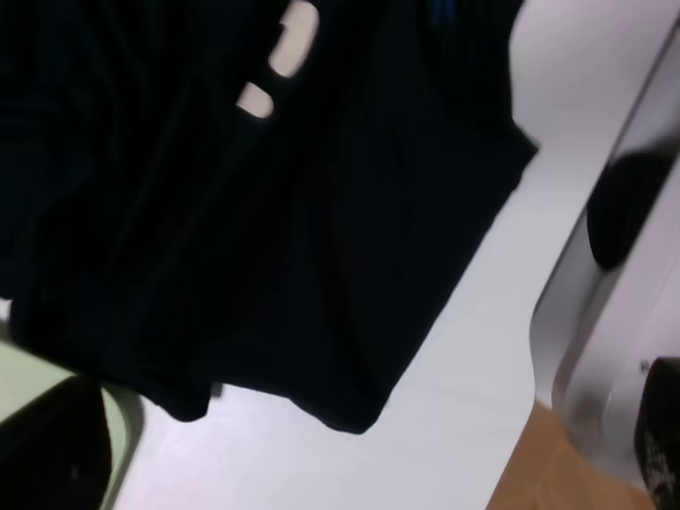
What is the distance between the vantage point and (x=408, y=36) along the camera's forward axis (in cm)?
36.0

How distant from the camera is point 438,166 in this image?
36.8cm

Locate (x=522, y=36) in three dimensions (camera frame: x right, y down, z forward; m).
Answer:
(0.098, -0.124, 0.362)

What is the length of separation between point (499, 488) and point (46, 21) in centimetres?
37.0

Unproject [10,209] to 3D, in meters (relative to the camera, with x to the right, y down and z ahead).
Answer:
(-0.190, -0.028, 0.369)

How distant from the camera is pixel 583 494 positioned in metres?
0.382

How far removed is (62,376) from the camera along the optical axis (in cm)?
38.6

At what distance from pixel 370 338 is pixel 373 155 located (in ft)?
0.347

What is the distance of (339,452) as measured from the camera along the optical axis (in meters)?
0.388

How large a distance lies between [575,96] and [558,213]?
6.6cm

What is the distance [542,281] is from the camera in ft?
1.227

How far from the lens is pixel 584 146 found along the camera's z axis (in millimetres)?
366

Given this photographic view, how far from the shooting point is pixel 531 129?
0.367 m

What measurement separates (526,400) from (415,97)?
187mm

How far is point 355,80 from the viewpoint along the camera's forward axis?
36.2 cm

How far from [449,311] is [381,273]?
0.151 feet

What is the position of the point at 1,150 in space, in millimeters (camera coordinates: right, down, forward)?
(-196, -62, 370)

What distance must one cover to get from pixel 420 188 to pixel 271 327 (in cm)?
11.7
